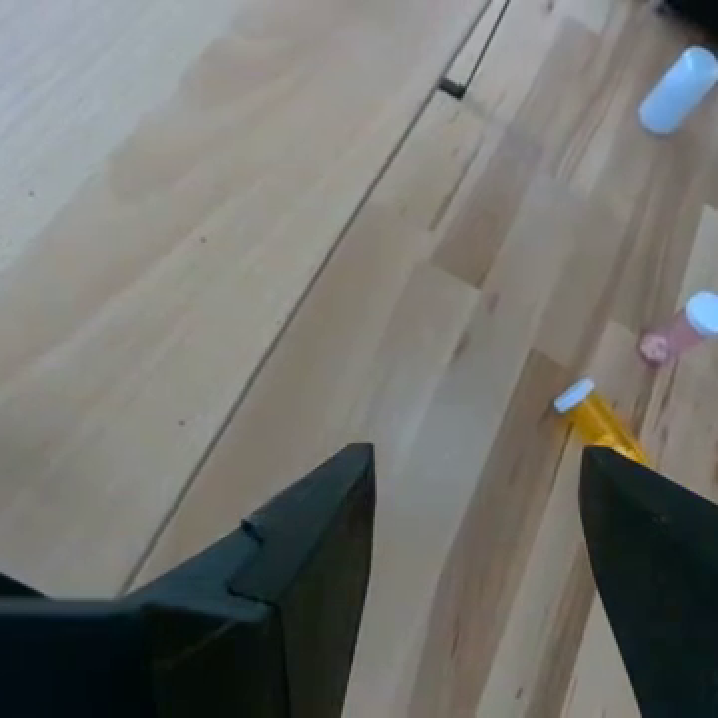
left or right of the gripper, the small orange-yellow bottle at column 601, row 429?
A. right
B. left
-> A
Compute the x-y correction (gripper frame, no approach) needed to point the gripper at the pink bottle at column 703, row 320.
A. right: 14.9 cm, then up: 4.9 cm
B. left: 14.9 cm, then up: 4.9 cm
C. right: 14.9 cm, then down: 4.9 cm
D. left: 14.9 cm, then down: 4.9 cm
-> C
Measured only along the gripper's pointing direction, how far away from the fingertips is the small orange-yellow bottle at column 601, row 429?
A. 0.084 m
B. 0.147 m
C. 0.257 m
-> C
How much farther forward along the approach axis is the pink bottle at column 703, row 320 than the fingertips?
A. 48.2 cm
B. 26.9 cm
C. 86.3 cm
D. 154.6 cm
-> B
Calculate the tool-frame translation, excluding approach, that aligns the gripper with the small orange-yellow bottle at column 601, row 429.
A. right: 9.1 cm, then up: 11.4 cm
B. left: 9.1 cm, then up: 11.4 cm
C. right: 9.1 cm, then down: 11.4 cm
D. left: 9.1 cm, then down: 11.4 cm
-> C
